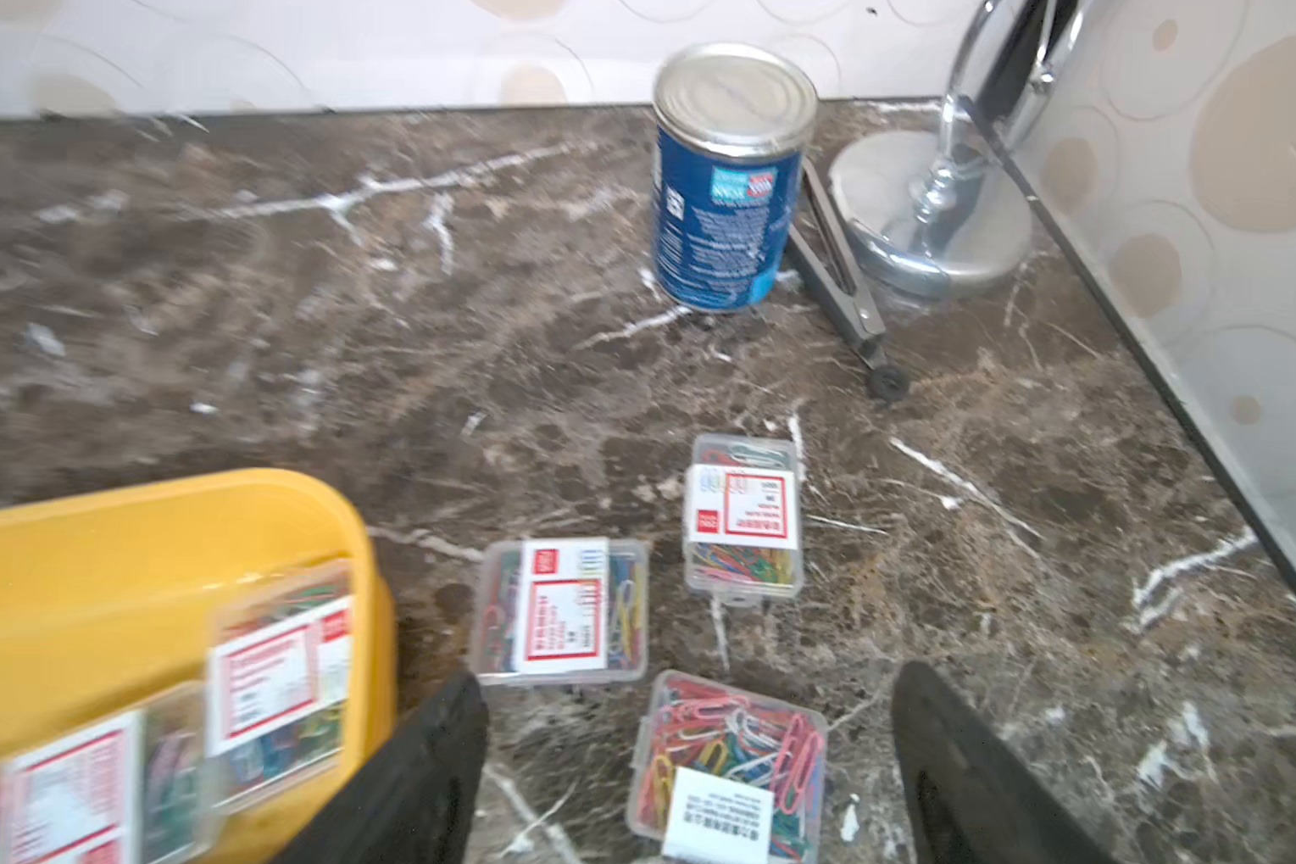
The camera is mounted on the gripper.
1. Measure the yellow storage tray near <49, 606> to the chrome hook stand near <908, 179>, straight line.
50.2 centimeters
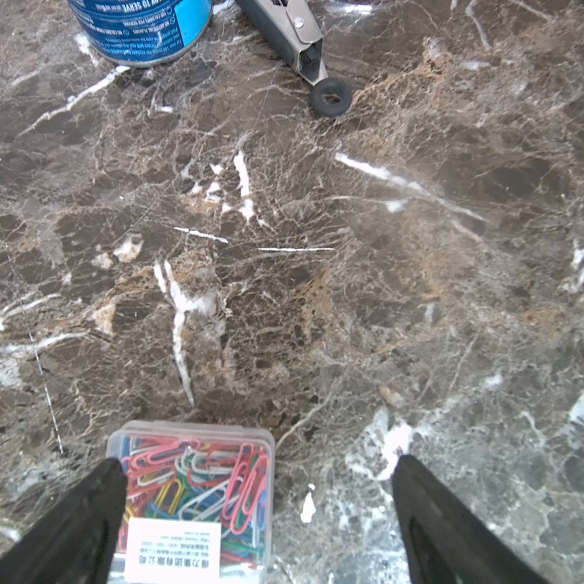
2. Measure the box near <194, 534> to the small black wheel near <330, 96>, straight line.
21.2 centimeters
